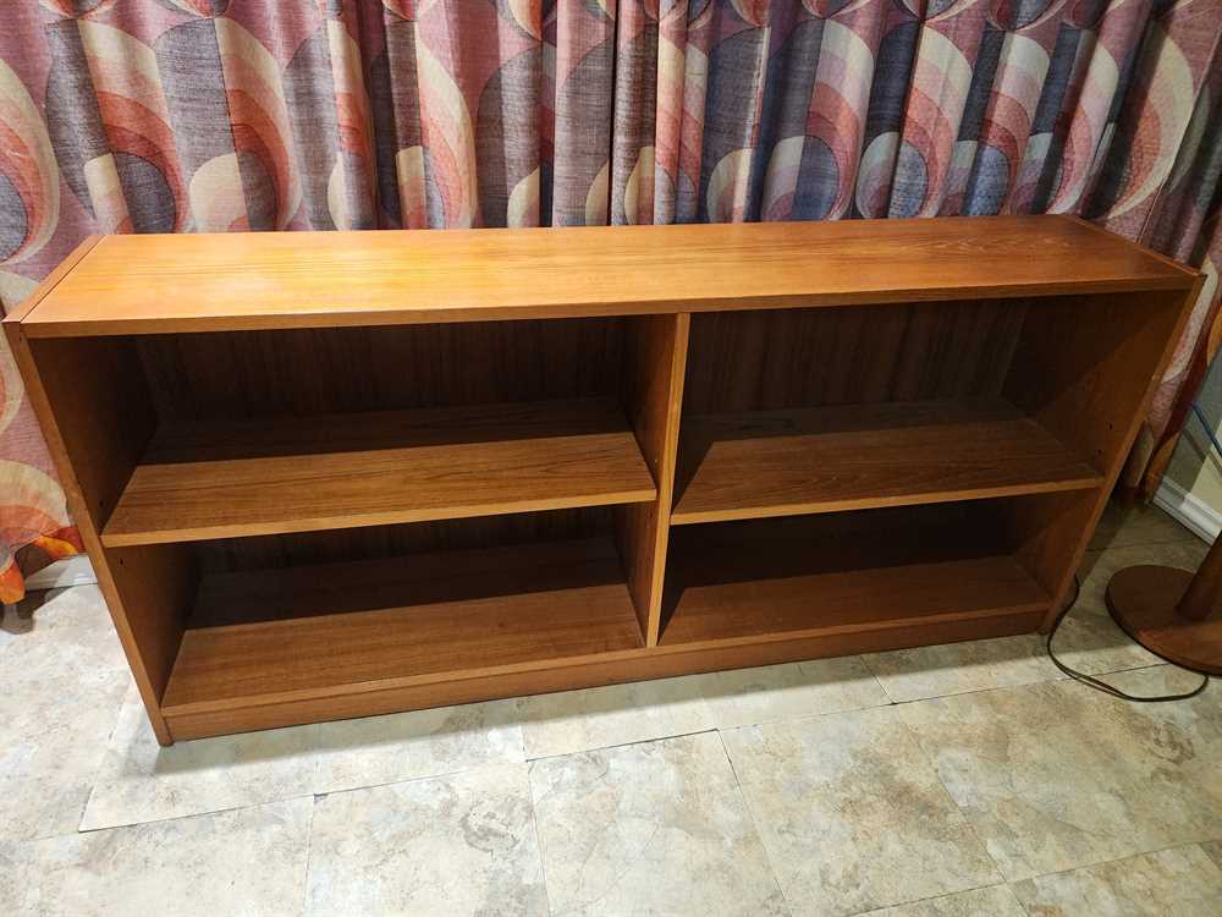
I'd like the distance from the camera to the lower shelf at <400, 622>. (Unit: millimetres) Approximately 1807 millimetres.
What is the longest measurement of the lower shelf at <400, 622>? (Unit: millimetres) Approximately 698 millimetres.
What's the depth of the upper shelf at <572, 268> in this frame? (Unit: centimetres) Approximately 152 centimetres.
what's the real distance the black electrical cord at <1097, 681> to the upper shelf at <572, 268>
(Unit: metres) Approximately 1.08 metres.
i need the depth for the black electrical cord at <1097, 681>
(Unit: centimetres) Approximately 187 centimetres.
